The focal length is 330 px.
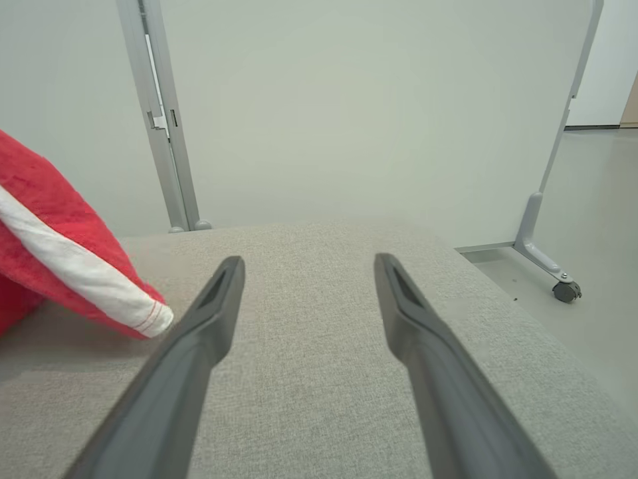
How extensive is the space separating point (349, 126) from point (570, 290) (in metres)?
0.739

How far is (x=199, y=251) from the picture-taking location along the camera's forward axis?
0.399 meters

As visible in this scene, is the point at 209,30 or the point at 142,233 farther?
the point at 142,233

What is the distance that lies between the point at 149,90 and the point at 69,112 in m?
0.164

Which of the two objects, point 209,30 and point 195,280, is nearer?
point 195,280

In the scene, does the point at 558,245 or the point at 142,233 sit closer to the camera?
the point at 142,233

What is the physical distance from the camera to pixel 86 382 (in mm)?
225

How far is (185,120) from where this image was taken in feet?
2.162

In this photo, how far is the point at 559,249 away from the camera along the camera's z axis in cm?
115.6

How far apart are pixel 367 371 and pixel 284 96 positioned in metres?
0.600

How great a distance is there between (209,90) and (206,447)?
25.23 inches

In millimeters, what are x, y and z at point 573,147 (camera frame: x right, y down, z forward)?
(1833, -662, 2386)

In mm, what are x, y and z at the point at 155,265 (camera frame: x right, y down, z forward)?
(-190, 31, 366)

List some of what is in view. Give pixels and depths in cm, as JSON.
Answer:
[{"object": "pale partition panel", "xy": [351, 106], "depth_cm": 72.3}]

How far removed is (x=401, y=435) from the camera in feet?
0.687

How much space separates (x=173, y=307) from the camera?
30.0 centimetres

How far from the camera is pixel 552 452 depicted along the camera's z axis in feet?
0.669

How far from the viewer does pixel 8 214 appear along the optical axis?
18.0 cm
